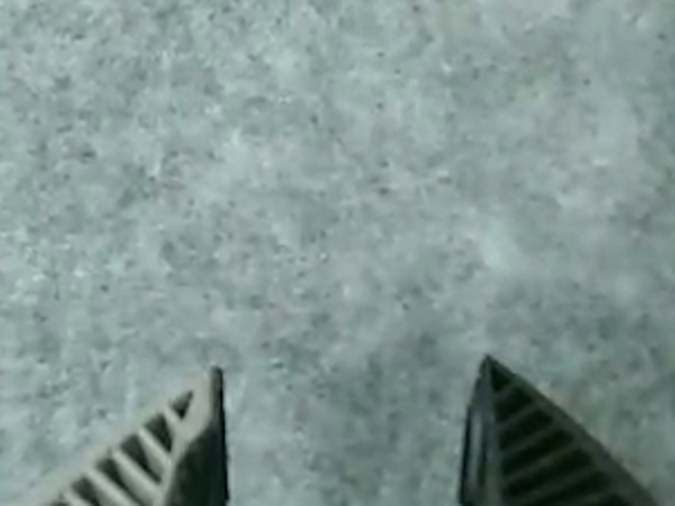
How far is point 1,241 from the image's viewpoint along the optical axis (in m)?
0.143

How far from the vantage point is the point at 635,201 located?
0.133 m

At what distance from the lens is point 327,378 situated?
13.2 cm

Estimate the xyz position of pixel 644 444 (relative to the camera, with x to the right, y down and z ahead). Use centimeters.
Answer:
(3.8, 2.3, 12.6)

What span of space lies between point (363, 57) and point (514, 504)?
0.068m

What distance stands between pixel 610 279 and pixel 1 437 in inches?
3.27

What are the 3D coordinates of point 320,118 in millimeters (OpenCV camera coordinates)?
(-2, -18, 140)

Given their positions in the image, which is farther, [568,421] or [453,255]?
[453,255]

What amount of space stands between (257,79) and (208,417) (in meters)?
0.053

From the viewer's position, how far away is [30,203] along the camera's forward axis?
5.67 inches

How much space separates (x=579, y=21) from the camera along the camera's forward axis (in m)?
0.139

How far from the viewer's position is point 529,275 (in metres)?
0.132

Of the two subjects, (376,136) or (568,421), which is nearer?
(568,421)

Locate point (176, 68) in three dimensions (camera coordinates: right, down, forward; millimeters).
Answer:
(-23, -26, 145)

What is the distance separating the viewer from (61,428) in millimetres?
136

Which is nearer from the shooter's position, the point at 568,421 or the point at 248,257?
the point at 568,421

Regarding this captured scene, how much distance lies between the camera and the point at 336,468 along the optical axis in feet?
0.425

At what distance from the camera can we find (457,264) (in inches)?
5.26

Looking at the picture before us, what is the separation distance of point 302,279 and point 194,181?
0.021 m

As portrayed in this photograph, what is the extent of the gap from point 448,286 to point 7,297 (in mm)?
61
